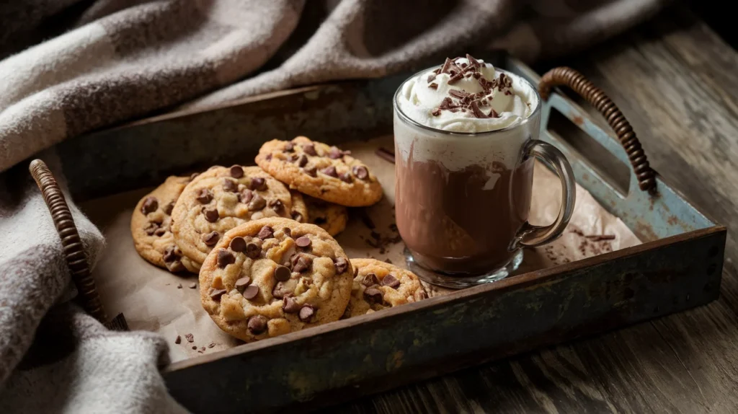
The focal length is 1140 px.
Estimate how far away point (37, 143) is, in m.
0.741
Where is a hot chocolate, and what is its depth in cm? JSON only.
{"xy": [465, 165], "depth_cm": 64.8}
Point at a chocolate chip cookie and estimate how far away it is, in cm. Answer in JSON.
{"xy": [275, 280], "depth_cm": 65.5}
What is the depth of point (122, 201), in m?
0.793
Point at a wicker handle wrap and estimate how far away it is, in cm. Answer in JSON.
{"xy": [68, 239], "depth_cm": 61.0}
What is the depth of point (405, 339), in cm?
62.8
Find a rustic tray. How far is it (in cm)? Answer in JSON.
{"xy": [424, 322], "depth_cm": 62.4}
